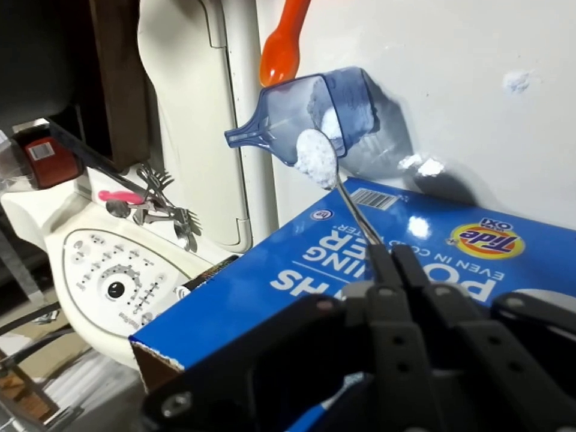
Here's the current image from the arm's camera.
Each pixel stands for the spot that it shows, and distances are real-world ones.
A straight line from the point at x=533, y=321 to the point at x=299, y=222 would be 24.9 centimeters long.
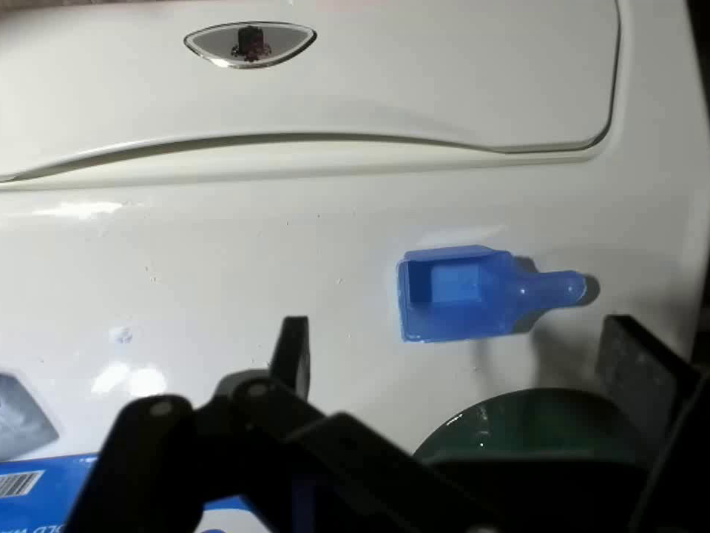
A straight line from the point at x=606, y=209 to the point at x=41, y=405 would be 45.4 centimeters long.
